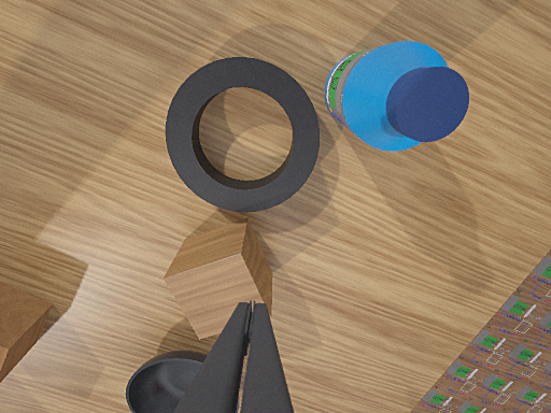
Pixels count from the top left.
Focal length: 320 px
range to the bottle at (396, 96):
13.4 cm.
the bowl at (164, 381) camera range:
36.2 cm.
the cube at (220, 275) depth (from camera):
23.9 cm.
